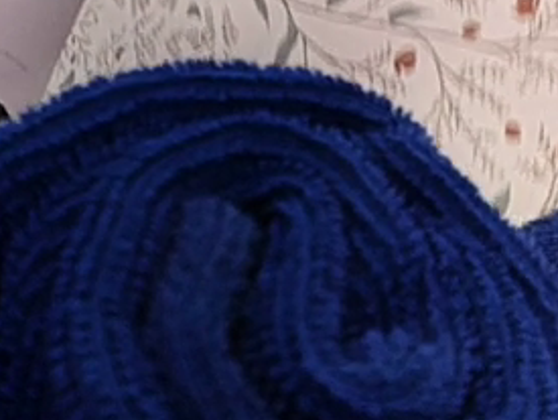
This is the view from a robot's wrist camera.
Depth order question: does the surface at <534, 1> come after the surface at <234, 23> going away from the camera? Write 1 for yes and 0 for no.
0
Could you estimate how far the surface at <469, 65> is from the camera?
approximately 32.9cm
The surface at <388, 84> — depth?
approximately 36.5cm
Give the depth of the surface at <496, 195> relative to the camera.
approximately 30.4cm
